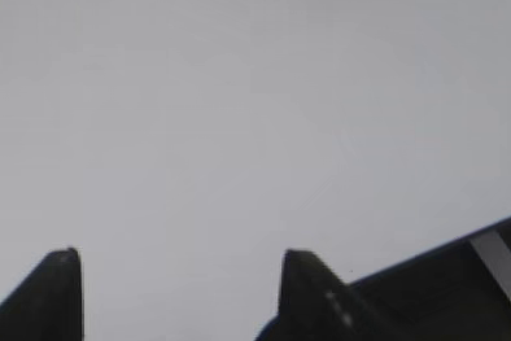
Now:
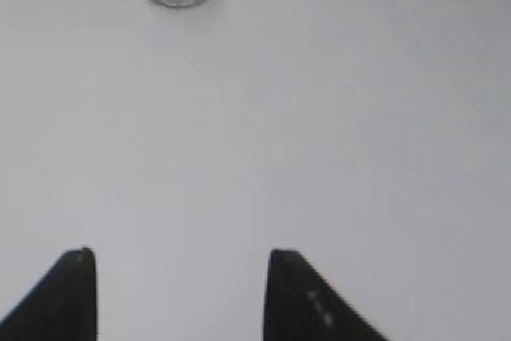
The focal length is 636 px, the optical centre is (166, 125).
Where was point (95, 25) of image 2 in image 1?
out of view
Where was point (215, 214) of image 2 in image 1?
[42, 192]
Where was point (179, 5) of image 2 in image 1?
out of view
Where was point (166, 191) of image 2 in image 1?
out of view
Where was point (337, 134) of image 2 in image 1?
[137, 78]
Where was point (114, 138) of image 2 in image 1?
out of view
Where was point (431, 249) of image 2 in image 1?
[244, 156]
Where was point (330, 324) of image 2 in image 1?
on the gripper
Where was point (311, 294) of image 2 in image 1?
on the gripper
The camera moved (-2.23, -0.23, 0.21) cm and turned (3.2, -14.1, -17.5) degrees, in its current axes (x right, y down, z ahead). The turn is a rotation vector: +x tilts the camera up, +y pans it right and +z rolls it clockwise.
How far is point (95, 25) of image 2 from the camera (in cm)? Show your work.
Same point in image 1: out of view, so can't triangulate
Depth by eye: about 47.6 cm
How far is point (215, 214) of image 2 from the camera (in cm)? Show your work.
Same point in image 1: (42, 192)
Lens distortion: small
Without the rotation = (42, 192) rotated by (-3.2, 14.1, 17.5) degrees = (178, 210)
Disparity in x = 178 - 215 = -37 px
Pixels from centre = 178 - 166 = 12 px
Depth = (focal length * move right - pixels from centre * move ahead) / disparity = (636 * (-2.23) - 12 * 0.21) / (-37) = (-1418.28 - 2.52) / (-37) = -1420.8 / (-37) = 38.4 cm
